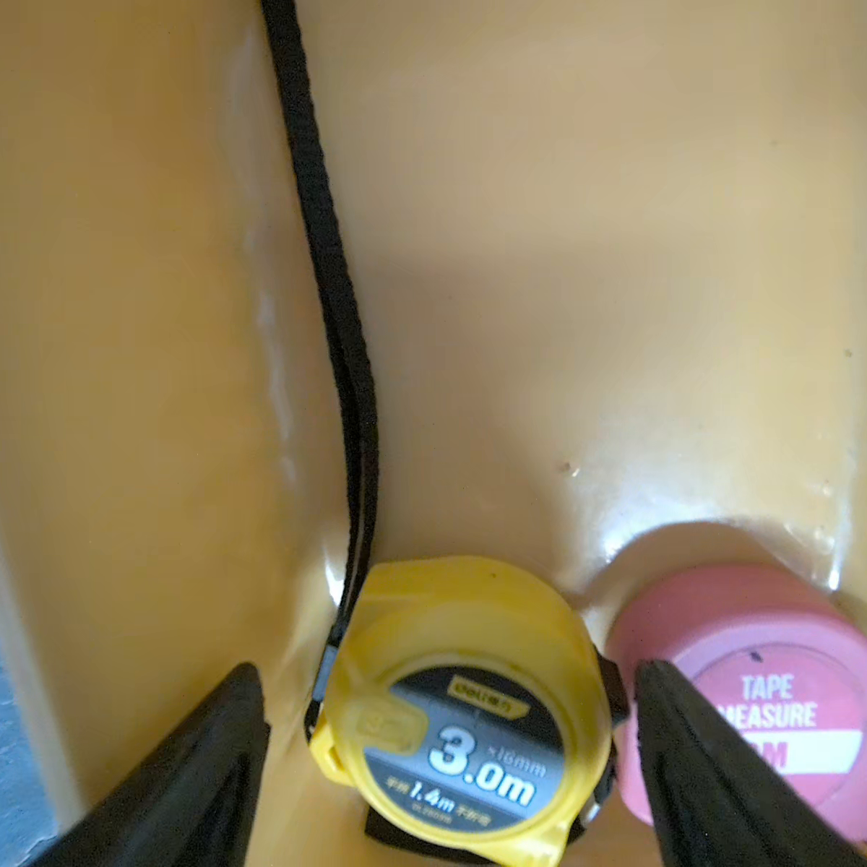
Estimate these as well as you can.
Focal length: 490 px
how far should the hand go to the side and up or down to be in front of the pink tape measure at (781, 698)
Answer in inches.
Go 2.7 inches right and 0.2 inches down.
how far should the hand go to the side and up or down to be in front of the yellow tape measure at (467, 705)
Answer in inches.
Go 0.2 inches right and 0.0 inches down.
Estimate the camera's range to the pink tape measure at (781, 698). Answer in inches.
3.9 inches, roughly.
